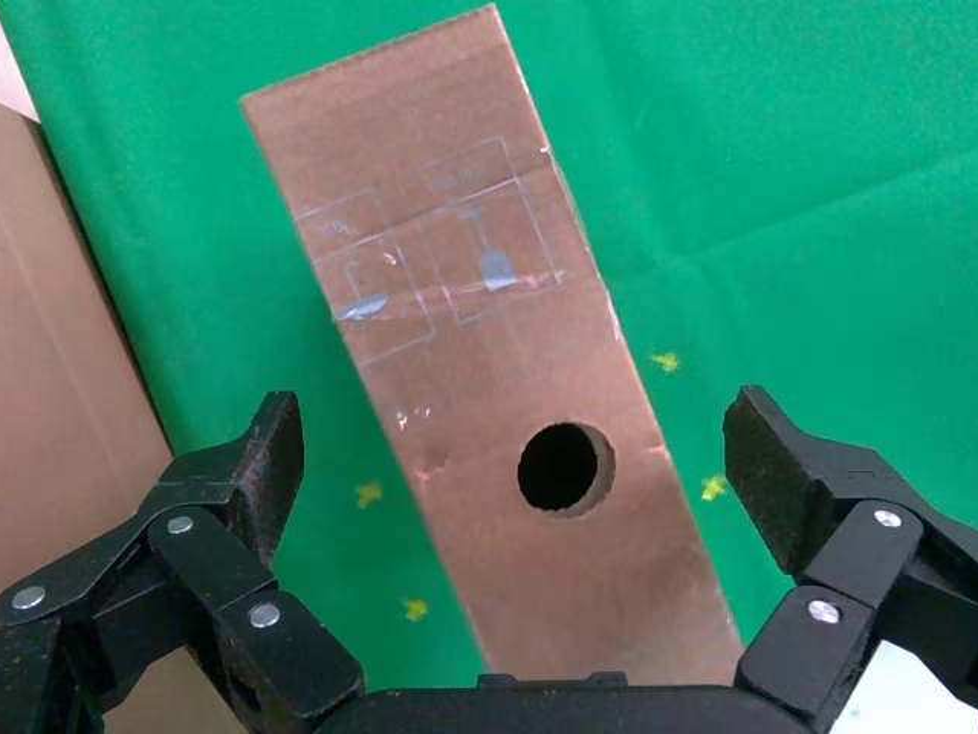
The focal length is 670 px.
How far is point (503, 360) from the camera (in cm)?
13.8
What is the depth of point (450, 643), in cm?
38.7
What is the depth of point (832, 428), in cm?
40.3
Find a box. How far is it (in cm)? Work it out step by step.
Position in the image: (399, 136)
Edge pixels: (385, 428), (621, 336)
Size in the image = √((621 − 385)² + (428 − 336)²) = 253 px
Real size ≈ 5.3 cm
Distance from the camera = focal length × real size / size in the image = 670 × 5.3 / 253 = 14.0 cm
